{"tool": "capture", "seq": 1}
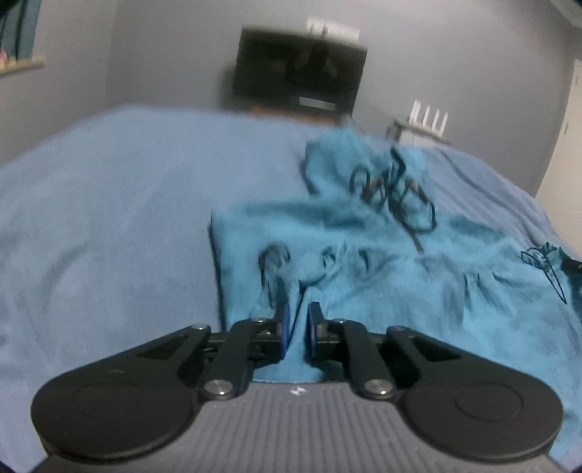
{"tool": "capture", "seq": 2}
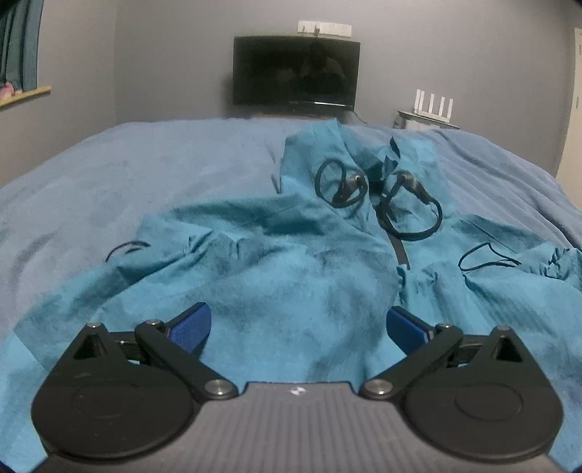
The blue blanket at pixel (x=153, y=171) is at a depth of 463 millimeters.
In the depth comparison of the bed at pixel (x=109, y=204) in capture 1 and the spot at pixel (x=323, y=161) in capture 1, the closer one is the bed at pixel (x=109, y=204) in capture 1.
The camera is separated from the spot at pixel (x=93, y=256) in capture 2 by 251 millimeters.
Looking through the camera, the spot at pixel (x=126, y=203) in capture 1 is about 322 millimeters away.
